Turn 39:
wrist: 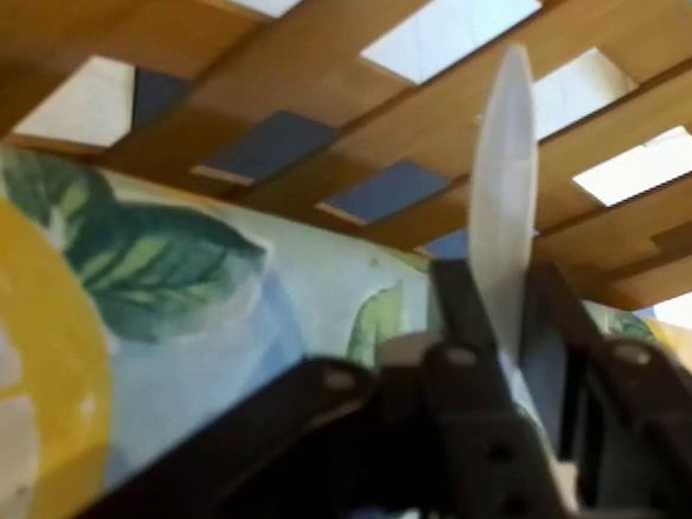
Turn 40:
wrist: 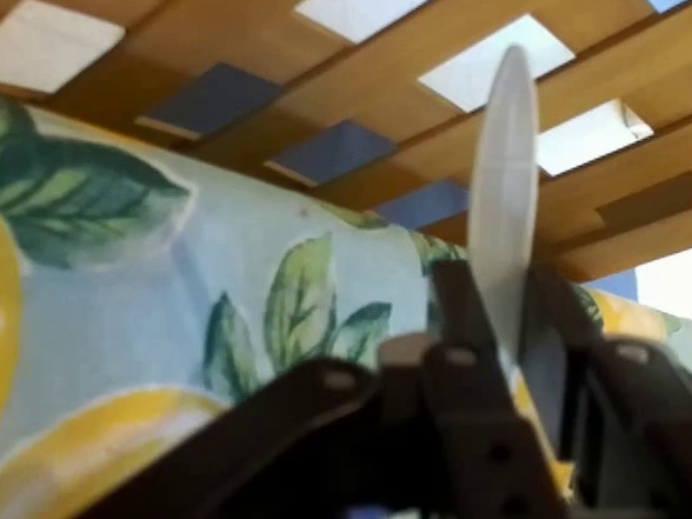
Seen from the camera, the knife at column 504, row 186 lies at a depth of 157 millimetres.
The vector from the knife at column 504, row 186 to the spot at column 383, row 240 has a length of 89 millimetres.
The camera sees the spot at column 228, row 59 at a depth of 226 millimetres.
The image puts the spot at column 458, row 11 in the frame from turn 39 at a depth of 209 millimetres.
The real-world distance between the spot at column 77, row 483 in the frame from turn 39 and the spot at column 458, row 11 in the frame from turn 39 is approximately 139 millimetres.
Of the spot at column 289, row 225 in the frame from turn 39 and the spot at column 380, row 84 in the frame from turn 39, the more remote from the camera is the spot at column 380, row 84 in the frame from turn 39.
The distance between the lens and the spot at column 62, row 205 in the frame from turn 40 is 162 millimetres.
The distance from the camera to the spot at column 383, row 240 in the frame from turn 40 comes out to 244 millimetres.
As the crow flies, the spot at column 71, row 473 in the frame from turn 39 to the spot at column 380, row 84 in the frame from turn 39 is 128 millimetres.
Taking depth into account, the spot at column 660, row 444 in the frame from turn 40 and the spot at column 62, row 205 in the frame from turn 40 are 113 millimetres apart.
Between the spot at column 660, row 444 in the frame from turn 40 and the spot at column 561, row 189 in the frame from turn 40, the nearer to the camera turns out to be the spot at column 660, row 444 in the frame from turn 40.
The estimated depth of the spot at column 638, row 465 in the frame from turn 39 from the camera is 109 millimetres.
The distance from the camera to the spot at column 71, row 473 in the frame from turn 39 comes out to 136 millimetres.
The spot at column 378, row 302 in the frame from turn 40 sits 236 millimetres from the camera.
